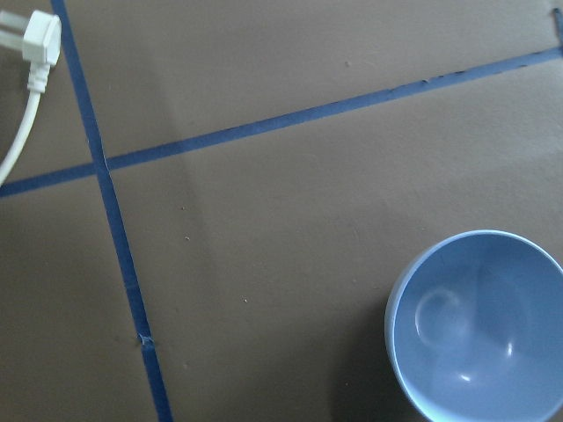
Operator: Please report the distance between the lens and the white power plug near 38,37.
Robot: It's about 0.278m away.
